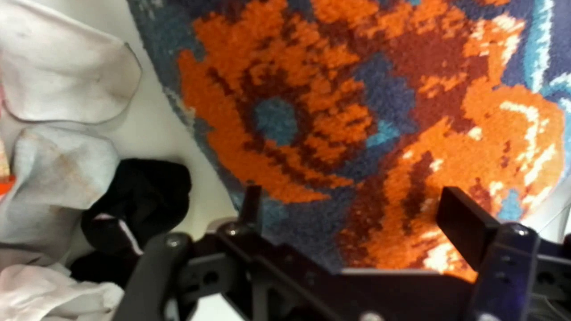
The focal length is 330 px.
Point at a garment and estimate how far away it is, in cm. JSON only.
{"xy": [70, 69], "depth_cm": 21.4}
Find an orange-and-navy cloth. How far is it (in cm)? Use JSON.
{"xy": [367, 101], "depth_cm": 14.8}
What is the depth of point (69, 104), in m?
0.228
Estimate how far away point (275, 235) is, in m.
0.172
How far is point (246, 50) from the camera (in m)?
0.137
